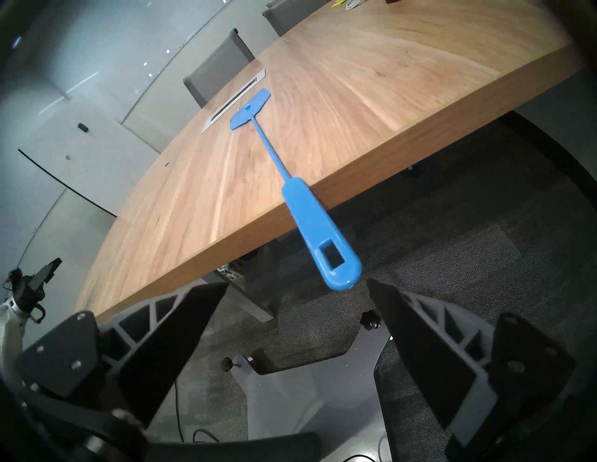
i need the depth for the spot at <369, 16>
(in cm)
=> about 35.3 cm
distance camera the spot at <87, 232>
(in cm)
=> about 190.4 cm
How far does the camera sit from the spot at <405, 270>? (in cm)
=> about 82.4 cm
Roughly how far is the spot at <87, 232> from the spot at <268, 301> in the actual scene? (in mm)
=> about 2035 mm
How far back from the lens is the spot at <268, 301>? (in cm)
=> about 117.6 cm
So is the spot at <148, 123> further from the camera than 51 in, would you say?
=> yes
